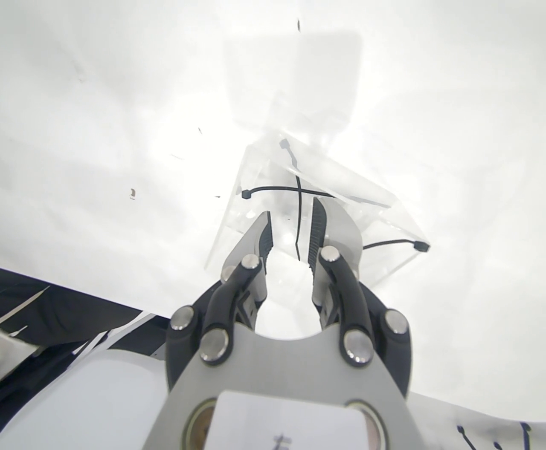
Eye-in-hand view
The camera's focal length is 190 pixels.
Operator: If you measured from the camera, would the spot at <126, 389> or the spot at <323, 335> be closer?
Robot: The spot at <323, 335>.
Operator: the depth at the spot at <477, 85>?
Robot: Around 3.5 inches.
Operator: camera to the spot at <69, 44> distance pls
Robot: Around 4.2 inches.
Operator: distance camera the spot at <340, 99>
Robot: Around 3.9 inches.
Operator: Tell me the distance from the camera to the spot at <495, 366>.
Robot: Around 7.6 inches.
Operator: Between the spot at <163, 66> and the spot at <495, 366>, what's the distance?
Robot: Around 15.0 inches.
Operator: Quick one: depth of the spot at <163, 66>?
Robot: Around 4.2 inches.
